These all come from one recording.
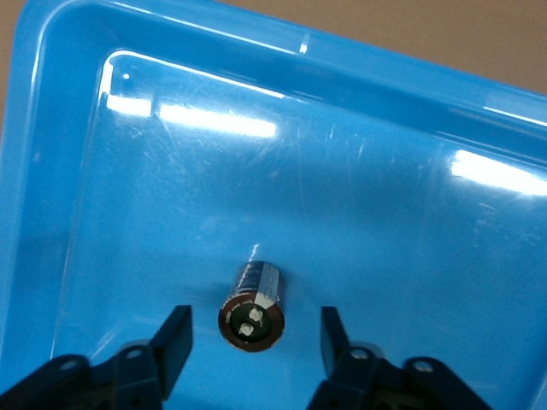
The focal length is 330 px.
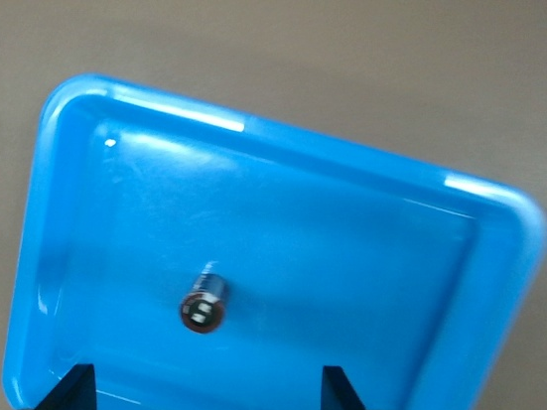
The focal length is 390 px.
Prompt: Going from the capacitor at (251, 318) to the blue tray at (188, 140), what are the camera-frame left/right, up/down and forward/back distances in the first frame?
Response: 0.035 metres left, then 0.086 metres up, then 0.027 metres forward

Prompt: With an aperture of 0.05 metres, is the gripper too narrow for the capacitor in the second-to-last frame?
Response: no

